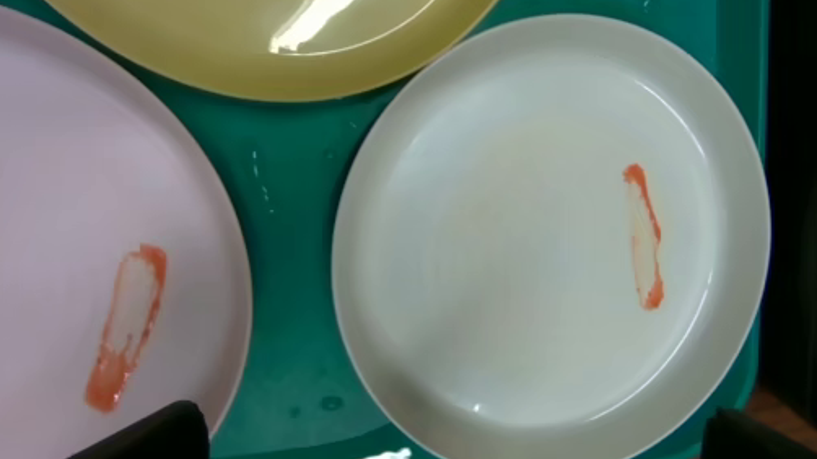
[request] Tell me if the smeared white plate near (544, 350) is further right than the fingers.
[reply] yes
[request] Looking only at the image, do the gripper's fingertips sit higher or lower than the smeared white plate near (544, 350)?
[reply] lower
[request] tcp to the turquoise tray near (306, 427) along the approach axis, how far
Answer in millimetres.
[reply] 90 mm
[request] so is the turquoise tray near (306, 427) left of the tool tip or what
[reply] yes
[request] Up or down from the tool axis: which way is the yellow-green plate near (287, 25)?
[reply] up
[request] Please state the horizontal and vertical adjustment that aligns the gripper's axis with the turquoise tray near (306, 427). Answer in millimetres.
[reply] left 60 mm and down 91 mm
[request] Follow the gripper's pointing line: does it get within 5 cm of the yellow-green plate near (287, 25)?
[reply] no
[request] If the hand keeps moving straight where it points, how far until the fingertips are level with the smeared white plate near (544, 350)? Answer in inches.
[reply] 4.6 in
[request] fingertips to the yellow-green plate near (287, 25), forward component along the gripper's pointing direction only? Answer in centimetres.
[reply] 13.0 cm
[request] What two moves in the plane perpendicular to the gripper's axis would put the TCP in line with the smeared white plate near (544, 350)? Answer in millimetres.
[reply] right 40 mm and down 73 mm
